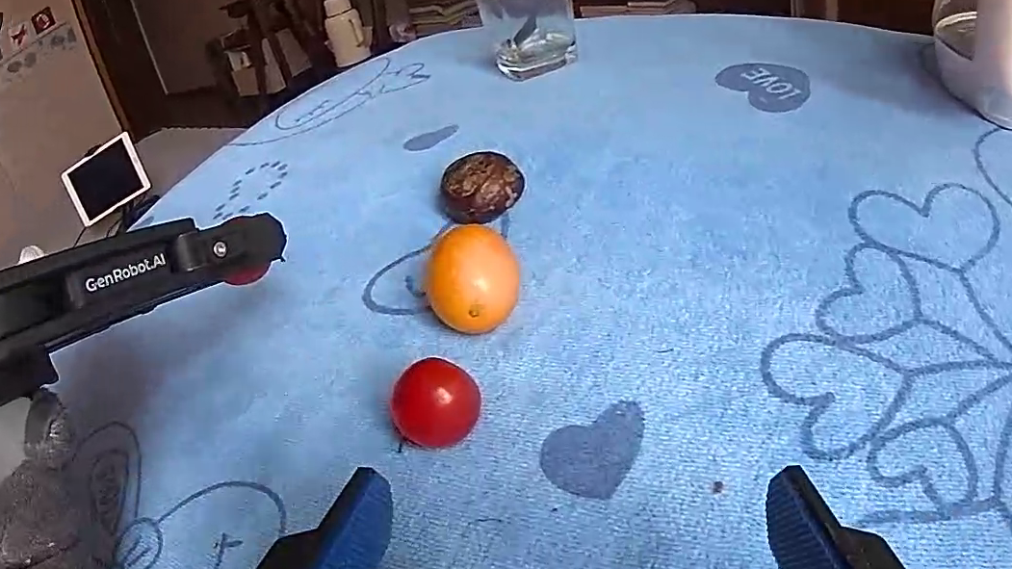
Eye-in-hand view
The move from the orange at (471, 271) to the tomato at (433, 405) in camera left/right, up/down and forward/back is 0.3 in left, 1.7 in down and 1.2 in back.
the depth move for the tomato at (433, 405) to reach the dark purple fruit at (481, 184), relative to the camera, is farther
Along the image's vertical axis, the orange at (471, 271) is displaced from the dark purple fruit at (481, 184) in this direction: down.
